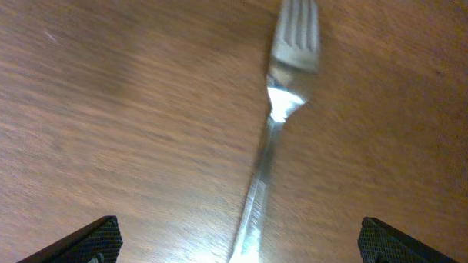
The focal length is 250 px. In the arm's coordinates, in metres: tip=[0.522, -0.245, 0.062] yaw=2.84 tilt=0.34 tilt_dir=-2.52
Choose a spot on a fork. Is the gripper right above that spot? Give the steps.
Fork: at (295, 54)
Spot straight below the gripper: (215, 176)
Gap right in the picture ≈ 0.046 m
Gap up in the picture ≈ 0.074 m
Picture right, in the arm's axes = (cos(yaw), sin(yaw)) = (cos(2.84), sin(2.84)) = (-0.955, 0.297)
Picture up, in the arm's axes = (-sin(yaw), cos(yaw)) = (-0.297, -0.955)
Move = gap right · picture right + gap up · picture up = 0.046 · (-0.955, 0.297) + 0.074 · (-0.297, -0.955) = (-0.066, -0.057) m
New position = tip + move = (0.522, -0.245) + (-0.066, -0.057) = (0.456, -0.302) m
Length of the move = √((-0.066)² + (-0.057)²) = 0.087 m
Lined up (within 0.02 m)? 0.087 ≥ 0.02, so no
